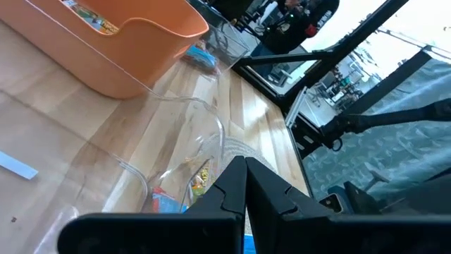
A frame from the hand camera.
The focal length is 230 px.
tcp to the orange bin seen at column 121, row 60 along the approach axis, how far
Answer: 15 centimeters
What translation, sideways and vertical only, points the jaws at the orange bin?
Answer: 12 centimeters to the left and 4 centimeters up
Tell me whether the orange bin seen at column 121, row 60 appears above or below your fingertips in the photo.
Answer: above
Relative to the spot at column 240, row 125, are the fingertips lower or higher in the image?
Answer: lower
